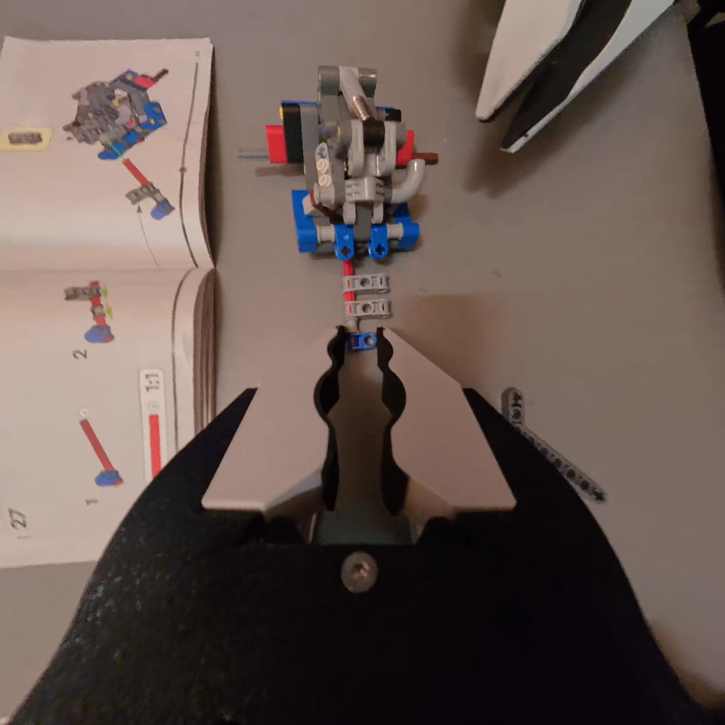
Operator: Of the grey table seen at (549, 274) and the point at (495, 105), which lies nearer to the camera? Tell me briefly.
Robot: The point at (495, 105) is nearer.
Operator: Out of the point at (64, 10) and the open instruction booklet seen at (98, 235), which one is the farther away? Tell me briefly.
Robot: The point at (64, 10).
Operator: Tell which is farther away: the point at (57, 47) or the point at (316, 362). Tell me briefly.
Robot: The point at (57, 47) is the farther one.
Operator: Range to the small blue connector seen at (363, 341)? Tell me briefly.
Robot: It's 14.9cm away.
